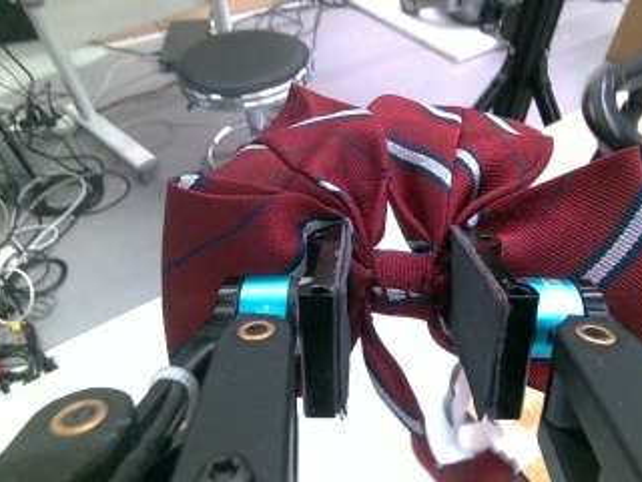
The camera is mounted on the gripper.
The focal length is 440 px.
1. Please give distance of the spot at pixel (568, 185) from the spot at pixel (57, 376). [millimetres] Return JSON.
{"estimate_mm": 311}
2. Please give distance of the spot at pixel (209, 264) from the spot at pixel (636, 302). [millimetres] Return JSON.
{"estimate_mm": 88}
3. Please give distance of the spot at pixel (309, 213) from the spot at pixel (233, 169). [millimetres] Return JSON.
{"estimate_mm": 29}
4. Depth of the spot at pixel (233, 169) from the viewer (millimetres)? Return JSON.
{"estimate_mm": 114}
